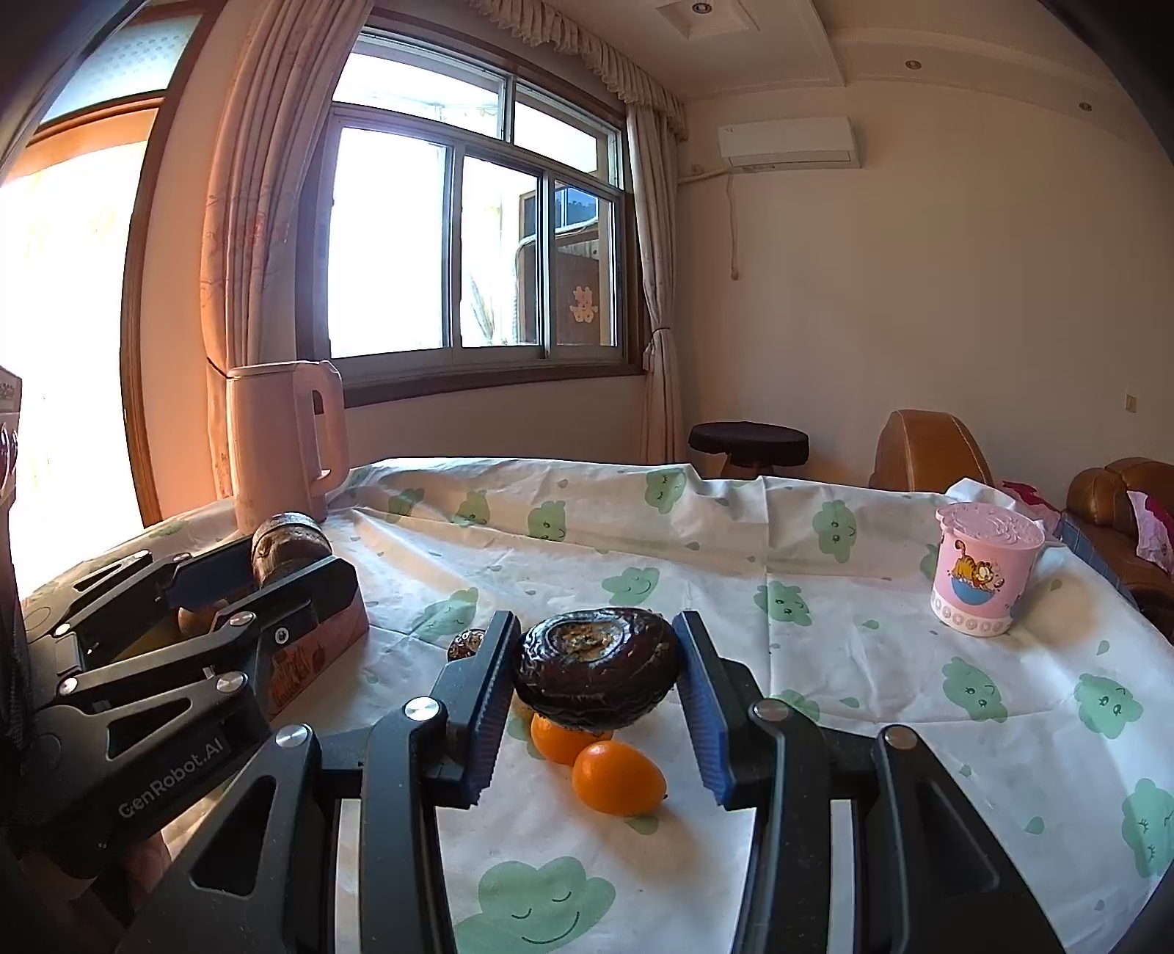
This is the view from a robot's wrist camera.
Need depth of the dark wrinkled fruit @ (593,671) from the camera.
9.4 cm

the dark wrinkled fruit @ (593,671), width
3.8 cm

